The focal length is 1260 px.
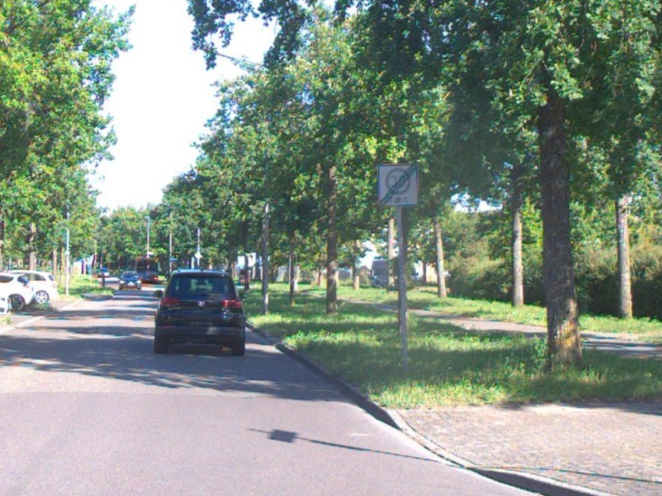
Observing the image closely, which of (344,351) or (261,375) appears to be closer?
(261,375)

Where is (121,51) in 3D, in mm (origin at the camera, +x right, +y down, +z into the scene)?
(-5477, -4923, 32758)

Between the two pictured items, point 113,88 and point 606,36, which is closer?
point 606,36

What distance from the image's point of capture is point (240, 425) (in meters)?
13.6

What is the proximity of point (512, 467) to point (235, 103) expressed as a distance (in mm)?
28141

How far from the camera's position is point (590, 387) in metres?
15.5

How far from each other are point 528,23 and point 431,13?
2.71m

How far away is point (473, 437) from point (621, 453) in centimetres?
184

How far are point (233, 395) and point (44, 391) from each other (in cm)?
261

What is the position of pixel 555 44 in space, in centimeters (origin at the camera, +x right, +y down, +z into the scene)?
(242, -210, 1384)

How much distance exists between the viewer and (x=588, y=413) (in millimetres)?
14224

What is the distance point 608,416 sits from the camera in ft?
45.8

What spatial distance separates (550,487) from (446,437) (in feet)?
10.1

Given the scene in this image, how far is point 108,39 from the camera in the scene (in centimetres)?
3236

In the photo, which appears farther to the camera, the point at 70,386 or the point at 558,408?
the point at 70,386

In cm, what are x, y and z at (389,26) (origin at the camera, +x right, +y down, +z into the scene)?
(82, -299, 1797)

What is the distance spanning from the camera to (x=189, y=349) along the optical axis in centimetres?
2673

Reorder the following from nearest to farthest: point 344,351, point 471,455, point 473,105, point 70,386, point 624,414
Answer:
1. point 471,455
2. point 624,414
3. point 473,105
4. point 70,386
5. point 344,351

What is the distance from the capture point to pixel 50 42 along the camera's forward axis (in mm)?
33328

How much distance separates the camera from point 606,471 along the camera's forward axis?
1028 cm

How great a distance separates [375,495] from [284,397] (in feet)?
24.7

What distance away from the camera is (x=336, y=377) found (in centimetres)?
1982

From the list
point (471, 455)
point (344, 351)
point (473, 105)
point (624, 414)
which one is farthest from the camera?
point (344, 351)
